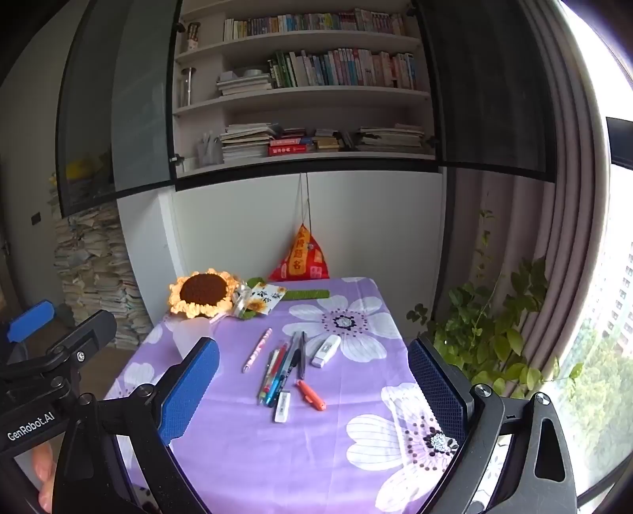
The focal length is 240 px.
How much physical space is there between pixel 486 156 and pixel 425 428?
0.727m

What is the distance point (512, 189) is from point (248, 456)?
859 millimetres

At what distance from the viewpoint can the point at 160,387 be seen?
0.068 meters

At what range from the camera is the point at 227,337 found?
1.611 ft

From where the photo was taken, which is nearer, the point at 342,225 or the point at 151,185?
the point at 151,185

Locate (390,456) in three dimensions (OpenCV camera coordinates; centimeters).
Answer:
(9.8, 24.0, 23.6)

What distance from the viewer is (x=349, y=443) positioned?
10.38 inches

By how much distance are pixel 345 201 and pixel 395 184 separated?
19.6 cm

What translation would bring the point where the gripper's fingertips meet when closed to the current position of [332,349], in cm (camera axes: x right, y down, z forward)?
(3.1, 10.8, 29.8)

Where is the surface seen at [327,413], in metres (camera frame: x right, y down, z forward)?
(0.019, 0.210, 0.314)

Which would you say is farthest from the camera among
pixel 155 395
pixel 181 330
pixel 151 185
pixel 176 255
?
pixel 176 255

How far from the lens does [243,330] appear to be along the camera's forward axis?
0.512 m

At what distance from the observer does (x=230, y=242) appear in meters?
0.872

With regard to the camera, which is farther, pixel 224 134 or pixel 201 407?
pixel 224 134

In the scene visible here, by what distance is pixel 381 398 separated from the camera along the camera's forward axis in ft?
1.083

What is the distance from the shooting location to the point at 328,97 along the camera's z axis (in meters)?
0.786

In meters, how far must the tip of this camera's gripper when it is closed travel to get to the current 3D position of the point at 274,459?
0.246

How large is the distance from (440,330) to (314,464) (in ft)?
1.627

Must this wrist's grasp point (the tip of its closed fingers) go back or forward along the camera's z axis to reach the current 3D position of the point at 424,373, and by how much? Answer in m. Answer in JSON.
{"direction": "back", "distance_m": 0.038}

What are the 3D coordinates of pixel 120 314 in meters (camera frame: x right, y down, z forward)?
(-1.075, 0.245, 1.021)

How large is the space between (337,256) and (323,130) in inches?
20.88

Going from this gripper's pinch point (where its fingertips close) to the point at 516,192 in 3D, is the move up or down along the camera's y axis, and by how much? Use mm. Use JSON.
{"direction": "up", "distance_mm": 257}

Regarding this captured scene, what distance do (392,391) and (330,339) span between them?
156 millimetres

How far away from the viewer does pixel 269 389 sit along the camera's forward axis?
34.8 centimetres

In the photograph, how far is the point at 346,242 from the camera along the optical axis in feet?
2.926

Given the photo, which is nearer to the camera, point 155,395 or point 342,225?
point 155,395

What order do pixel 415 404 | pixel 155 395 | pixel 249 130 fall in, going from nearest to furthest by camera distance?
pixel 155 395 < pixel 415 404 < pixel 249 130
